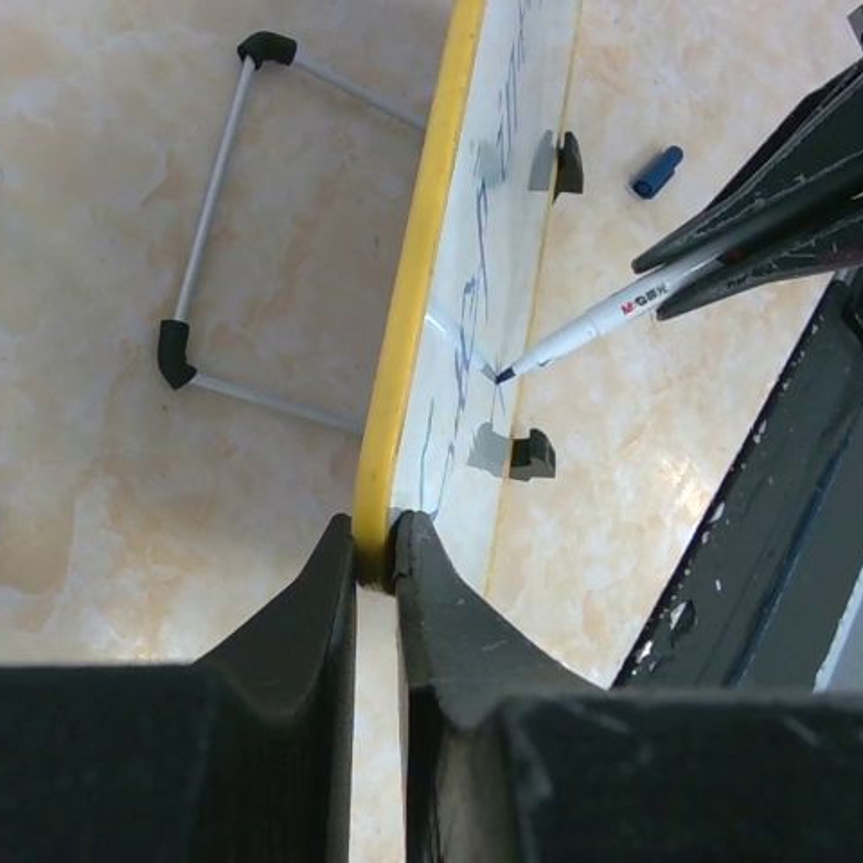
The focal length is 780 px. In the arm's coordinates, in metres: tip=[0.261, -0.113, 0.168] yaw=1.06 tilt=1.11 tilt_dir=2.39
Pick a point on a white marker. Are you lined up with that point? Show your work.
White marker: pixel (633, 301)
Spot straight below the gripper: (193, 555)
Offset right in the image ≈ 0.105 m
Offset up in the image ≈ 0.076 m
Image right, in the arm's axes = (cos(yaw), sin(yaw)) = (cos(1.06), sin(1.06)) = (0.489, 0.872)
Image up, in the arm's axes = (-sin(yaw), cos(yaw)) = (-0.872, 0.489)
Move = offset right × image right + offset up × image up = 0.105 × (0.489, 0.872) + 0.076 × (-0.872, 0.489) = (-0.015, 0.129) m
New position = tip + move = (0.261, -0.113) + (-0.015, 0.129) = (0.246, 0.016) m
Distance to move = √((-0.015)² + 0.129²) = 0.130 m
Lined up (within 0.02 m)? 0.130 ≥ 0.02, so no
